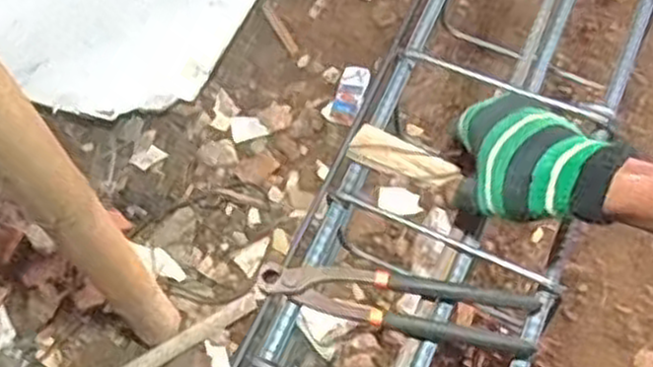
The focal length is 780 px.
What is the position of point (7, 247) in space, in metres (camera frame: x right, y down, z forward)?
(-0.604, 0.121, 1.494)

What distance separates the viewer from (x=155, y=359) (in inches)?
54.42

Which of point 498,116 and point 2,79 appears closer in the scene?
point 498,116

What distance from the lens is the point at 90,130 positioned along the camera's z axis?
1623 millimetres

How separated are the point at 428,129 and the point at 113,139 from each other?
0.636 meters

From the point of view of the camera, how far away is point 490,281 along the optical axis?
4.651ft

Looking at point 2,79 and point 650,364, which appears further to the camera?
point 650,364

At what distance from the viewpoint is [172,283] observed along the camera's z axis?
1.435m

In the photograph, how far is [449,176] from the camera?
64.6 cm

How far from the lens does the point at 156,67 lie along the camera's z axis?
159.4 centimetres

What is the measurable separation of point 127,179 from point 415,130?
0.581 meters

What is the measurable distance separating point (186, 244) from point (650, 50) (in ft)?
3.222

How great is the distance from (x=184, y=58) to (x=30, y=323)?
0.585 m

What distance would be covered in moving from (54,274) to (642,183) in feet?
3.983

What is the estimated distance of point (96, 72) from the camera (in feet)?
5.294

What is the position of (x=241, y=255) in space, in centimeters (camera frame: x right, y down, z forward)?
(-15.8, 13.3, 145.2)

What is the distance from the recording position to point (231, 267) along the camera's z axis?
1.446 m

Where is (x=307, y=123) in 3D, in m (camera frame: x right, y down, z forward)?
(-0.038, -0.119, 1.555)

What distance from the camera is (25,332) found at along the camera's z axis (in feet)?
4.740

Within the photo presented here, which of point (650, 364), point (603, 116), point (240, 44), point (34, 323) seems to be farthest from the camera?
point (240, 44)

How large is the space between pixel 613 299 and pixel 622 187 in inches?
36.03

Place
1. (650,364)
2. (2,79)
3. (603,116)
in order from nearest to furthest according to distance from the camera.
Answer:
(603,116)
(2,79)
(650,364)

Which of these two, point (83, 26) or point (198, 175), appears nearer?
point (198, 175)
